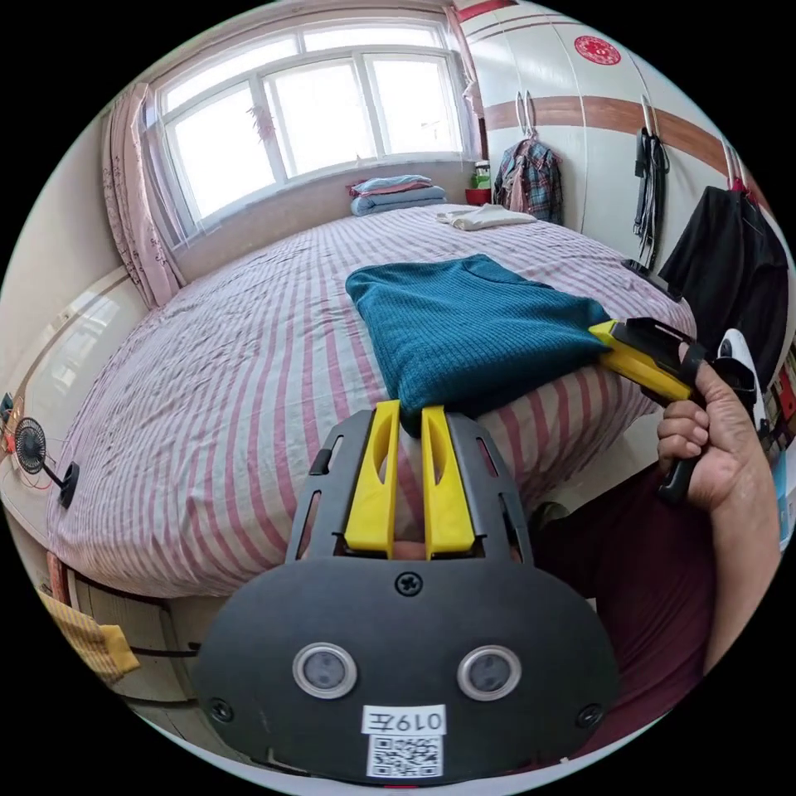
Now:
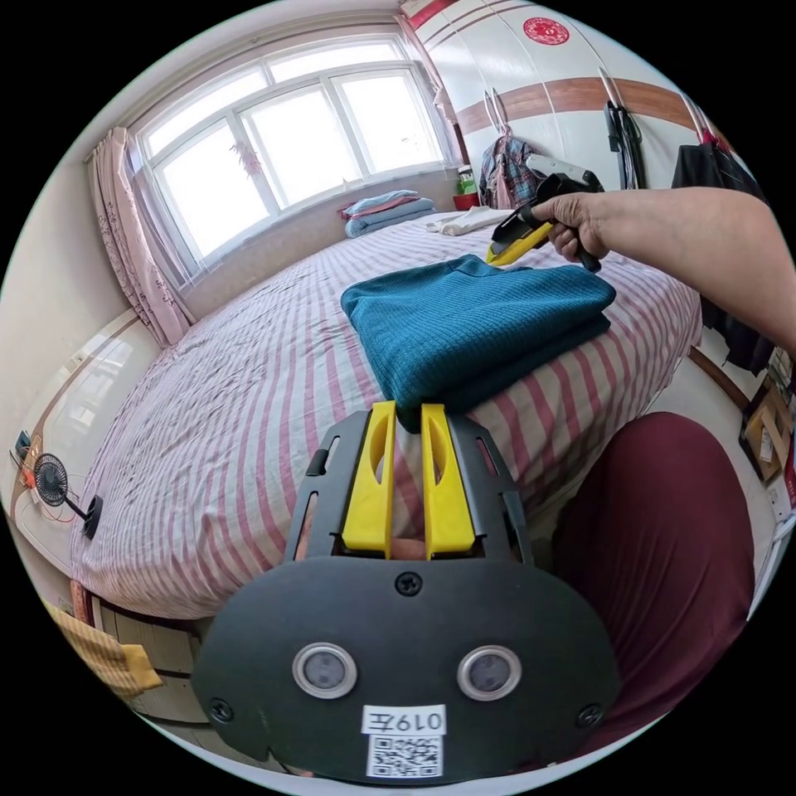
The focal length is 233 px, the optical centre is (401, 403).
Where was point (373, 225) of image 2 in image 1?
[381, 206]
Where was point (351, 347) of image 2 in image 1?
[353, 333]
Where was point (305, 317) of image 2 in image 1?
[304, 294]
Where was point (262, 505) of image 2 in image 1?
[253, 493]
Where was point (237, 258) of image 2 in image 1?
[236, 222]
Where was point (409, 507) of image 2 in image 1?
[411, 505]
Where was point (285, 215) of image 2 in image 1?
[292, 185]
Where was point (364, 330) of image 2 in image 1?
[374, 322]
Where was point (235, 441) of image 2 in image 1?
[224, 420]
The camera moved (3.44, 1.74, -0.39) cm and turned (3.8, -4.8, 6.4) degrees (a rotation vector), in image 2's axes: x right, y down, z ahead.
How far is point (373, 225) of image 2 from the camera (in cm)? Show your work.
Same point in image 1: (381, 206)
Lens distortion: too large to triangulate
Estimated depth ≈ 188.2 cm
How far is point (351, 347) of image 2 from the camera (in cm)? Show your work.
Same point in image 1: (353, 333)
Lens distortion: small
Corrected for the turn = (353, 333) rotated by (-3.8, 4.8, -6.4) degrees = (367, 355)
Parallax in x = 367 - 351 = 16 px
Pixels from centre = 367 - 401 = -34 px
Depth = (focal length · move right - pixels from centre · move ahead) / parallax = (233 · 3.44 - (-34) · (-0.39)) / 16 = (801.52 - 13.26) / 16 = 788.26 / 16 = 49.3 cm
